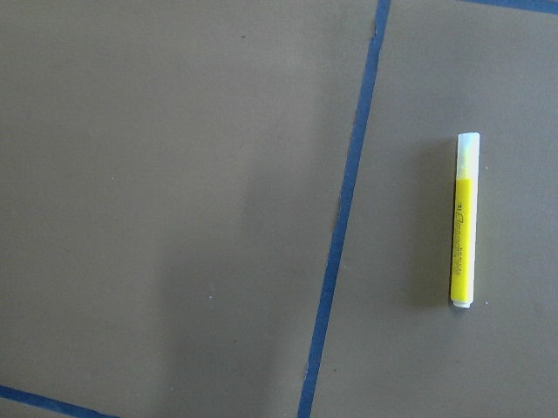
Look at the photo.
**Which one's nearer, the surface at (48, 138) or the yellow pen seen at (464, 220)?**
the yellow pen seen at (464, 220)

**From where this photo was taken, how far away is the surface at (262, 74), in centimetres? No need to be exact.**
around 34 centimetres

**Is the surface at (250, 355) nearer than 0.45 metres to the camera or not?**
yes

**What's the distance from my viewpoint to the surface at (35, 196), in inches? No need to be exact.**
around 14 inches

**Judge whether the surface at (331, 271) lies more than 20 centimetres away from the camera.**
yes

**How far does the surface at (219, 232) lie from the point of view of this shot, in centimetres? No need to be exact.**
around 34 centimetres

